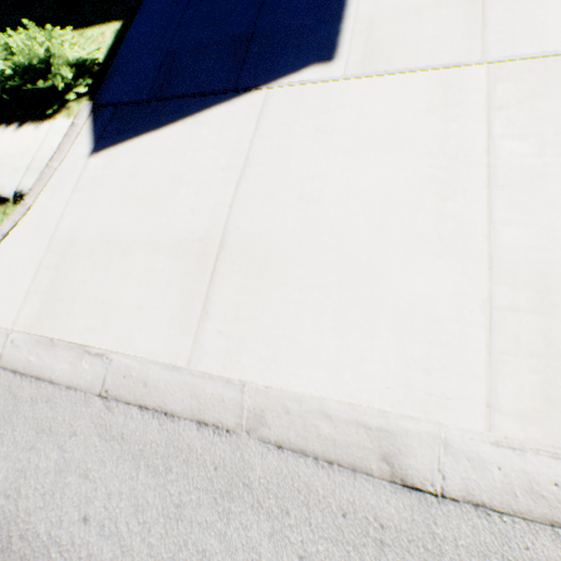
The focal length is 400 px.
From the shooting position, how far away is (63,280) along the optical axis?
398cm

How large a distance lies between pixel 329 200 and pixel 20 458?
11.3ft

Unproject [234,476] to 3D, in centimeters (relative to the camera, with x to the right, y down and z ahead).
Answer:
(-34, 136, 282)

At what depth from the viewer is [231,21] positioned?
16.9ft

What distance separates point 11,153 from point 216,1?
3552 millimetres

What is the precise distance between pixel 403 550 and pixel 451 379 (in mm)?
1038

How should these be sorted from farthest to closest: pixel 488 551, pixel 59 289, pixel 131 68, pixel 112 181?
pixel 131 68 → pixel 112 181 → pixel 59 289 → pixel 488 551

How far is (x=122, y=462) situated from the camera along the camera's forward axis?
10.0ft

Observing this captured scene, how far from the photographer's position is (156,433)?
10.1 ft

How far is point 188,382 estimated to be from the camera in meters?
3.19

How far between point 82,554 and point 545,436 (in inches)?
125

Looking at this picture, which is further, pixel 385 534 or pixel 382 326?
pixel 382 326

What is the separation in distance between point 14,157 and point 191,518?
16.4ft

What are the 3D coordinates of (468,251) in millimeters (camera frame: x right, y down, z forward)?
(1334, -214, 3024)

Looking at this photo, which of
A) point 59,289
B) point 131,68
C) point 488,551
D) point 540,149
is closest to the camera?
point 488,551

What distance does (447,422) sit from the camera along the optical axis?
2650 millimetres

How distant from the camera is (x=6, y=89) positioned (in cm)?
531

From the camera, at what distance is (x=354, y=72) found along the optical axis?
4184 mm

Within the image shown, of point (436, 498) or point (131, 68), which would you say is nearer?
point (436, 498)

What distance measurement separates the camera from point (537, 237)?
9.69ft

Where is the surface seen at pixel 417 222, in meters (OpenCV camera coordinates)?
(1.05, -0.46, 3.23)

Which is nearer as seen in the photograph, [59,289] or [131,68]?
[59,289]

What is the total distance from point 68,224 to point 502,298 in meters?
4.19
